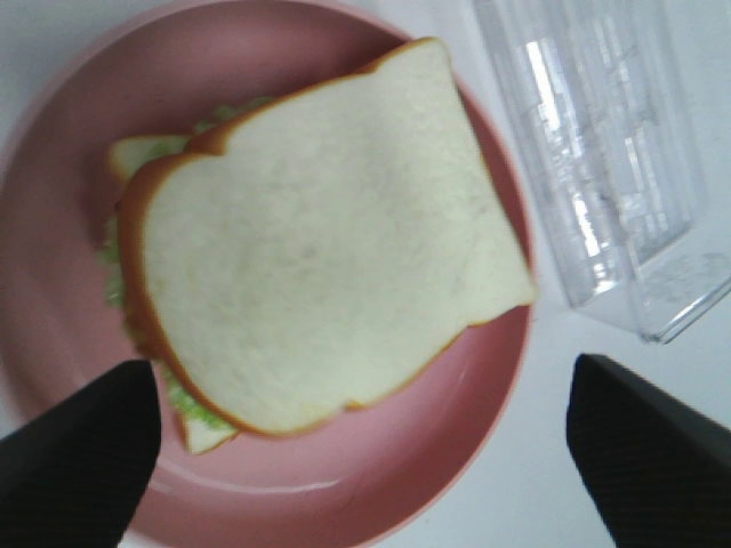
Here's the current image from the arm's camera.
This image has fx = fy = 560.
[request] Do I correct left or right to get aligned with the bread slice at (326, 236)?
[reply] Left
[request] Up or down relative to the camera picture to get the arm pointing at the bread slice at (326, 236)?
[reply] Up
[request] if the hand moves 6 in straight ahead, does it still fall short of the bread slice at (326, 236)
[reply] No
